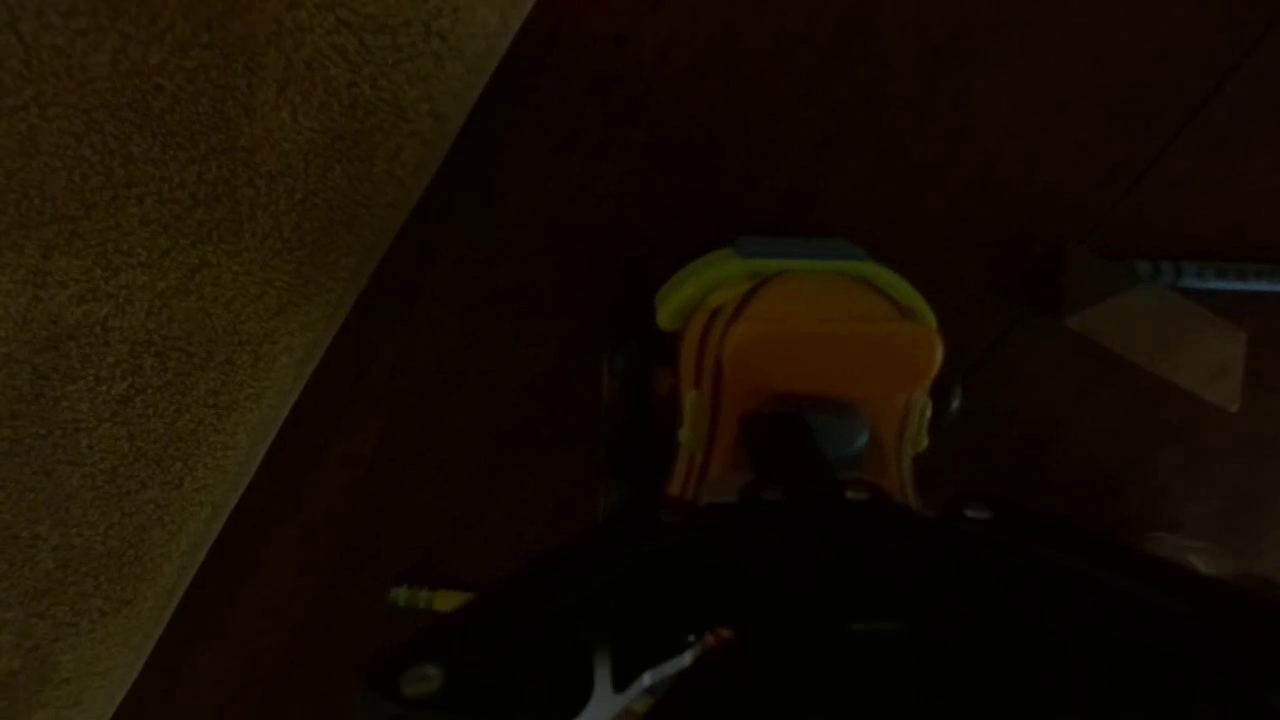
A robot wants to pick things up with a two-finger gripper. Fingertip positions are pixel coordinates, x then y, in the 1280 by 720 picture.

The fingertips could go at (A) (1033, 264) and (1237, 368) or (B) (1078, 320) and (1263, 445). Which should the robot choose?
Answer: A

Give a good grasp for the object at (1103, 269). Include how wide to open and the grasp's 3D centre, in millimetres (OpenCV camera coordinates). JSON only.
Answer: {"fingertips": [[1089, 383], [1185, 258]], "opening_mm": 43, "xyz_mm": [145, -13, 217]}

